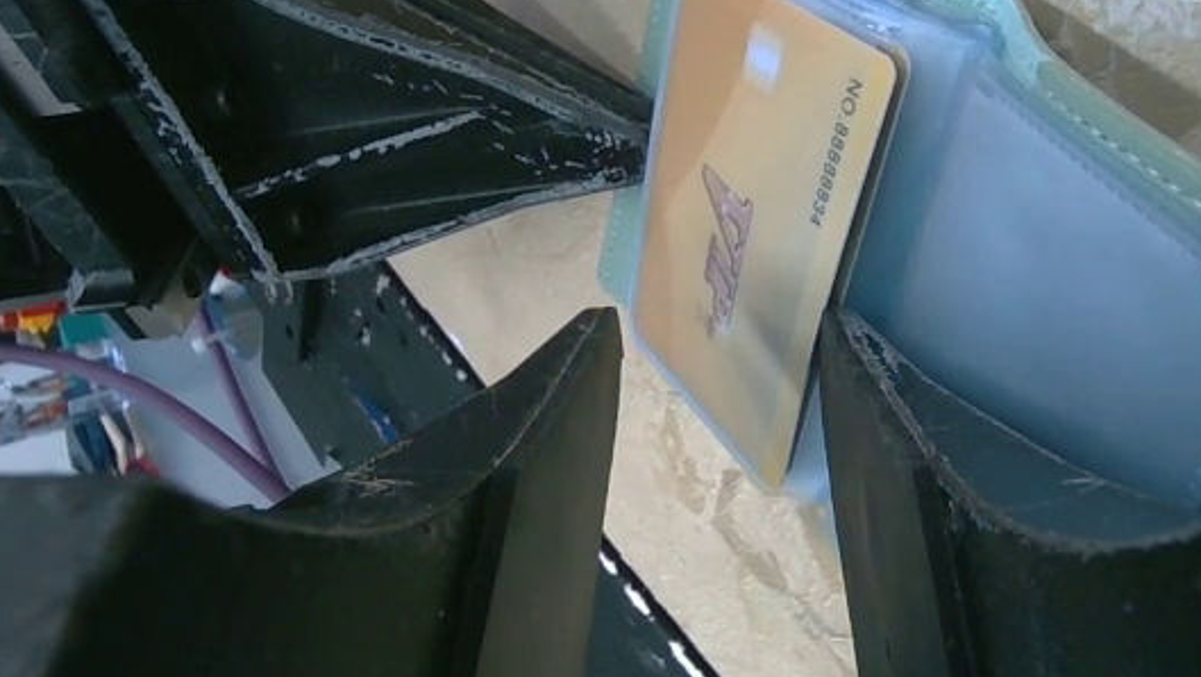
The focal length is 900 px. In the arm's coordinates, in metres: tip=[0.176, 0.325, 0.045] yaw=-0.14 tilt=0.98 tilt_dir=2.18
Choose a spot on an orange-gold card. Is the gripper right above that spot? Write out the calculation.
Orange-gold card: at (777, 103)
Where the gripper would land: (738, 319)
Error right in the picture ≈ 0.009 m
Error up in the picture ≈ 0.038 m
Picture right, in the arm's axes = (cos(yaw), sin(yaw)) = (cos(-0.14), sin(-0.14)) = (0.990, -0.140)
Picture up, in the arm's axes = (-sin(yaw), cos(yaw)) = (0.140, 0.990)
Move = error right × picture right + error up × picture up = 0.009 × (0.990, -0.140) + 0.038 × (0.140, 0.990) = (0.014, 0.036) m
Goal = tip + move = (0.176, 0.325) + (0.014, 0.036) = (0.190, 0.361) m
Distance to move = √(0.014² + 0.036²) = 0.039 m
Lined up (within 0.02 m)? 0.039 ≥ 0.02, so no
